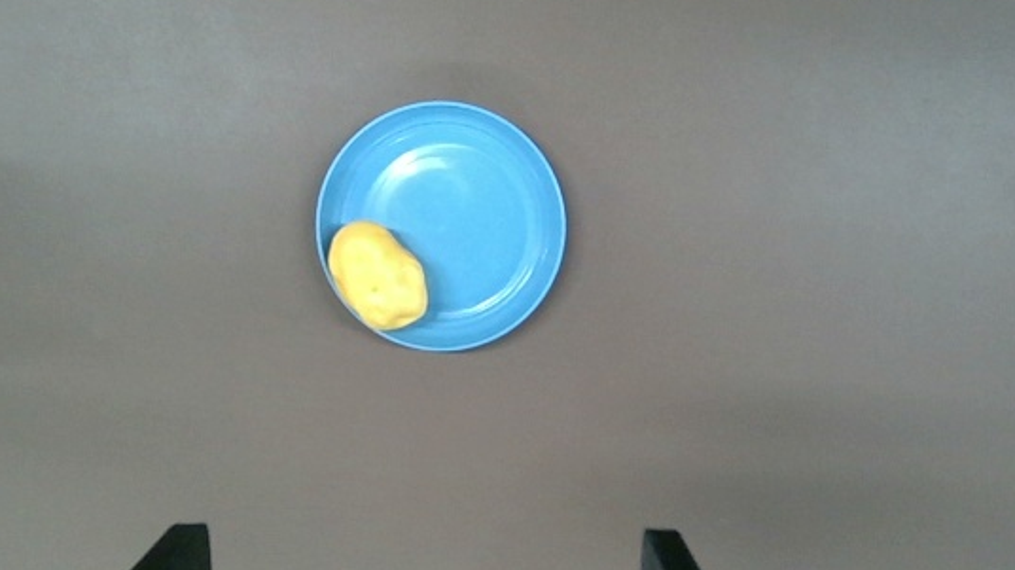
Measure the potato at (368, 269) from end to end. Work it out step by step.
Physical size: about 9.2 cm
Opposite edges: (334, 235), (419, 319)
Apparent size = sqrt((419 - 334)^2 + (319 - 235)^2) = 120 px
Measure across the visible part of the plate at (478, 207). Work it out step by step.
Physical size: about 19.8 cm
Opposite edges: (365, 128), (523, 318)
Apparent size = sqrt((523 - 365)^2 + (318 - 128)^2) = 247 px
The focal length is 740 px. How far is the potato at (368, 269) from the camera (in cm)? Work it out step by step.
Distance from the camera = focal length * physical size / apparent size = 740 * 9.2 / 120 = 56.7 cm
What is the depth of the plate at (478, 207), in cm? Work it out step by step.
Distance from the camera = focal length * physical size / apparent size = 740 * 19.8 / 247 = 59.3 cm
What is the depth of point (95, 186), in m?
0.616
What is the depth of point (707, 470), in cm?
62.5
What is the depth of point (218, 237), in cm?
61.7
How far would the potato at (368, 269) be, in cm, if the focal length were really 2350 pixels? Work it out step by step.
Distance from the camera = focal length * physical size / apparent size = 2350 * 9.2 / 120 = 180.2 cm
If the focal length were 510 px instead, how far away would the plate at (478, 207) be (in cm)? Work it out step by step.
Distance from the camera = focal length * physical size / apparent size = 510 * 19.8 / 247 = 40.9 cm
